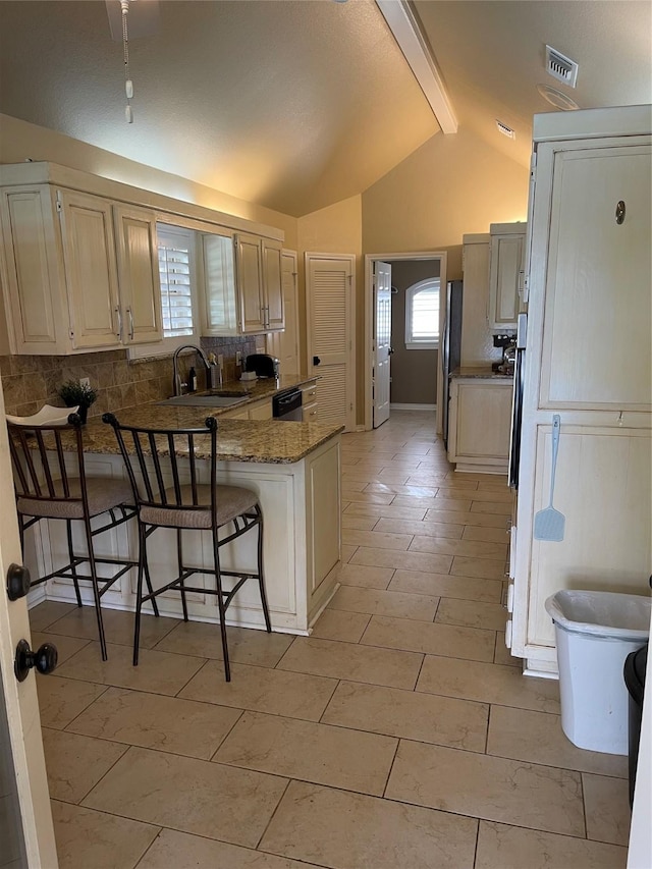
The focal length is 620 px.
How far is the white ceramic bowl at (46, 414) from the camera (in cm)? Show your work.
Edges: (5, 415), (76, 413)
Physical span: about 35.7 cm
Span in pixels = sqrt((76 - 5)^2 + (415 - 413)^2) = 71 px
Depth = focal length * physical span / span in pixels = 620 * 35.7 / 71 = 311.7 cm
